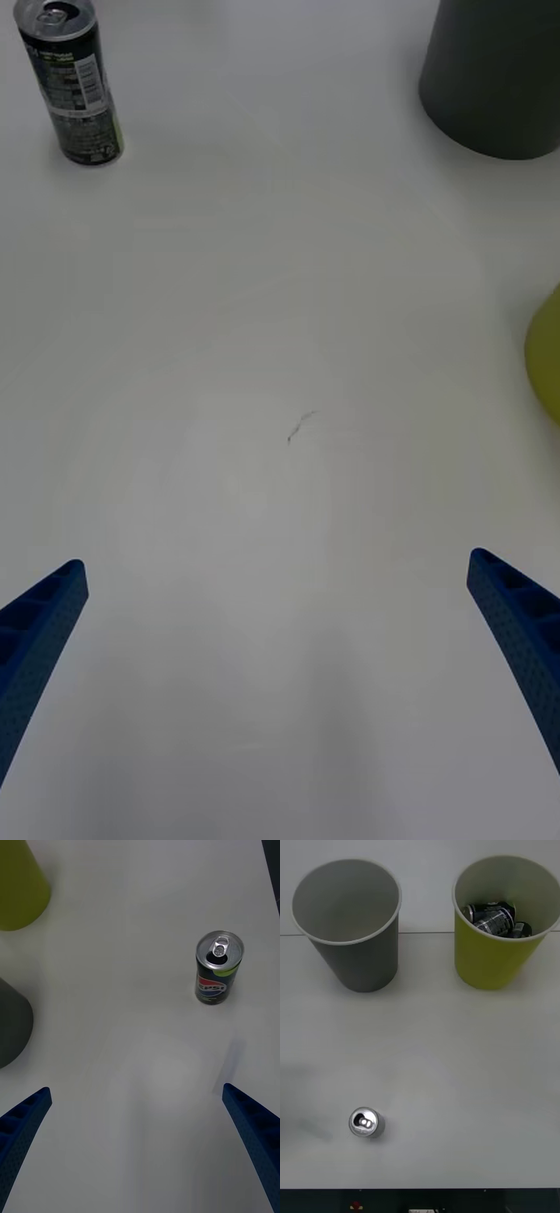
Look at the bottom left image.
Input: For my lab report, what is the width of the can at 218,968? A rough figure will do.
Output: 2 inches.
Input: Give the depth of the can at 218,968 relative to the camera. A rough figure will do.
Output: 10 inches.
